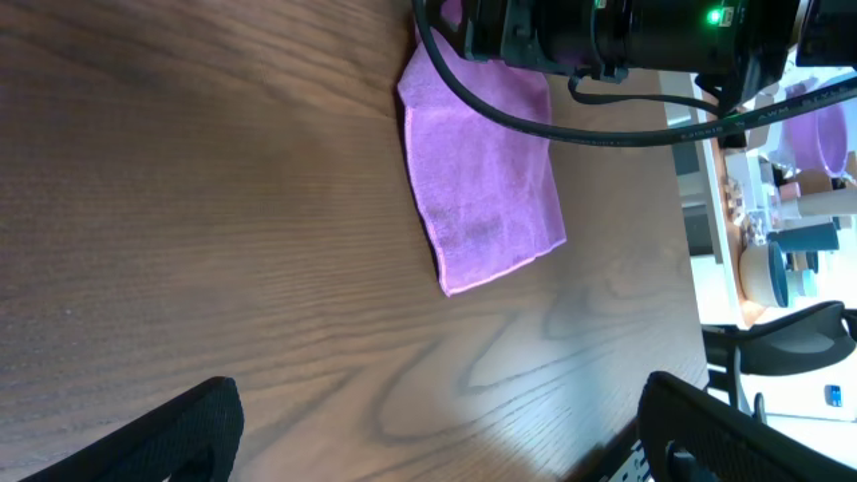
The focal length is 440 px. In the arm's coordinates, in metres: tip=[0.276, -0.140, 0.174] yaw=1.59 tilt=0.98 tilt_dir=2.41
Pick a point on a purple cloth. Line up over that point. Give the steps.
Purple cloth: pixel (484, 185)
Where the gripper would land: (174, 354)
Error right in the image: about 0.252 m
Error up in the image: about 0.151 m
Image right, in the arm's axes = (cos(yaw), sin(yaw)) = (cos(1.59), sin(1.59)) = (-0.019, 1.000)
Image up, in the arm's axes = (-sin(yaw), cos(yaw)) = (-1.000, -0.019)
Move = error right * image right + error up * image up = 0.252 * (-0.019, 1.000) + 0.151 * (-1.000, -0.019) = (-0.156, 0.249) m
Target = tip + move = (0.276, -0.140) + (-0.156, 0.249) = (0.120, 0.109) m
Distance to move = sqrt((-0.156)^2 + 0.249^2) = 0.294 m
Lined up to begin with (within 0.02 m)? 0.294 >= 0.02, so no
